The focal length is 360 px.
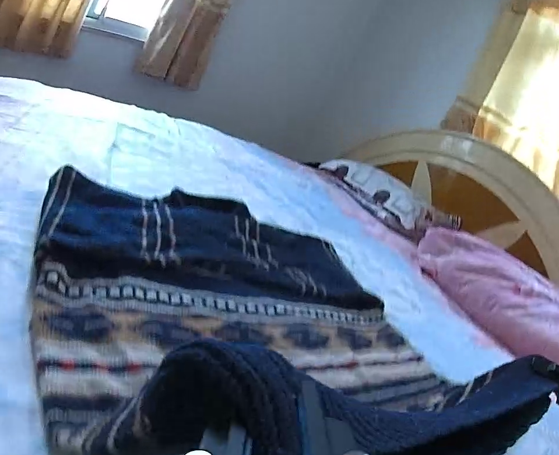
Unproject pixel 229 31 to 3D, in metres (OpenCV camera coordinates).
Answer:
(-0.300, -1.242, 1.976)

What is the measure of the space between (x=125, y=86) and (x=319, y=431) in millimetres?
2231

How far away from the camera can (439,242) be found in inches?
36.74

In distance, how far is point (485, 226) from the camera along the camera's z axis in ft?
4.11

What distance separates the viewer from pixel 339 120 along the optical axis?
2.29 meters

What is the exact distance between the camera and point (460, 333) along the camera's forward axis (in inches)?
25.72

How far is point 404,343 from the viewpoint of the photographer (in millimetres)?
460

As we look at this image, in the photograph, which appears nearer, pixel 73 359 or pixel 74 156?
pixel 73 359

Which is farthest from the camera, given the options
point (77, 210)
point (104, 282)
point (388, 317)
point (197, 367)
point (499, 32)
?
point (499, 32)

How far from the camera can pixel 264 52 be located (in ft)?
6.98

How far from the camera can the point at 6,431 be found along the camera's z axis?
131 mm

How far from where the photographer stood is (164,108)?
205.4 centimetres

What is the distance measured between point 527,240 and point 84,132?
1.42 metres

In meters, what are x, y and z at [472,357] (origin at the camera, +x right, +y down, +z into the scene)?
(0.364, 0.227, 0.564)

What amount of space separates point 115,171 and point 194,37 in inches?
64.95

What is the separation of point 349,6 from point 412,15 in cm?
46.5

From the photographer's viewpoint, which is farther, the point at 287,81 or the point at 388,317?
the point at 287,81

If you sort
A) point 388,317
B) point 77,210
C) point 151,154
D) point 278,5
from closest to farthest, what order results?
point 77,210 → point 388,317 → point 151,154 → point 278,5

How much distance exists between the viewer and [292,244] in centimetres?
60.6

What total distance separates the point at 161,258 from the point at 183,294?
0.06 meters

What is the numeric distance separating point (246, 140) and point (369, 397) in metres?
2.22

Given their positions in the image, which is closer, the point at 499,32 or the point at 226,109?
the point at 499,32

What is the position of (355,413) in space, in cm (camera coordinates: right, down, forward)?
(3.2, 7.5, 13.0)
